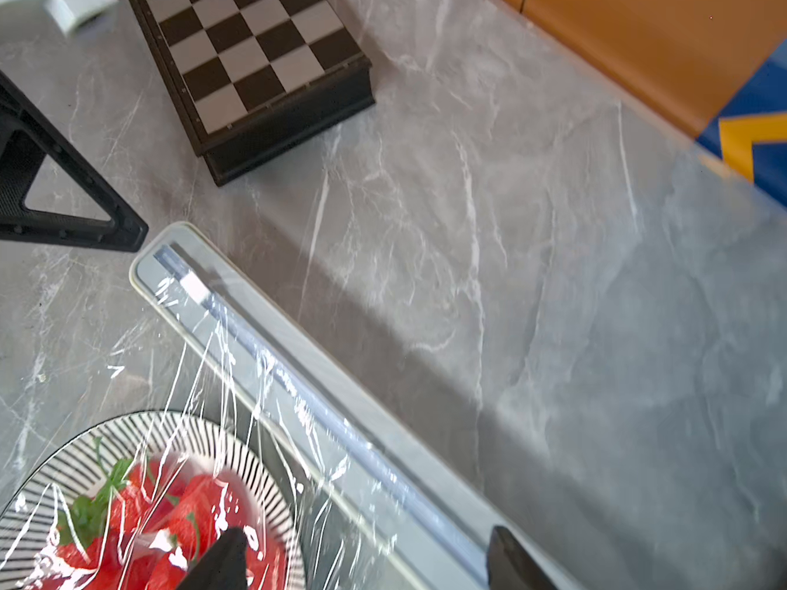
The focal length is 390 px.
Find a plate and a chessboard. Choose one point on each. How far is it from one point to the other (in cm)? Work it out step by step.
Plate: pixel (67, 477), depth ≈ 24.9 cm
Chessboard: pixel (261, 61), depth ≈ 33.7 cm
Offset across the image ≈ 31.7 cm
Depth offset = 33.7 - 24.9 = 8.8 cm
Straight-line distance = √(offset across the image² + depth offset²) = √(31.7² + 8.8²) = 32.9 cm
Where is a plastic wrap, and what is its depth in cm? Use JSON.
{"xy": [250, 455], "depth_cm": 24.5}
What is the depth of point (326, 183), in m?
0.338
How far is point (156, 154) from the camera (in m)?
0.368
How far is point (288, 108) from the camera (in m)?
0.322
